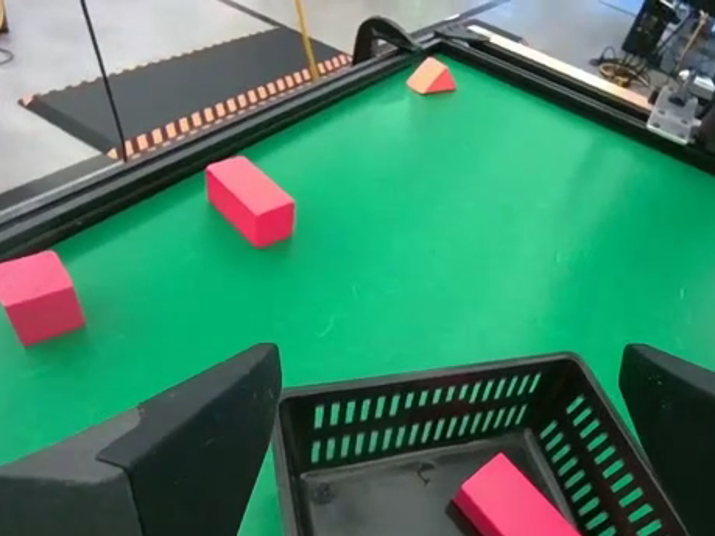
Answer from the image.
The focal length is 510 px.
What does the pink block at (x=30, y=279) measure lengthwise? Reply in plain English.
Probably 4.2 cm.
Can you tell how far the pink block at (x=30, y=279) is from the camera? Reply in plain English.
24.8 cm or so.
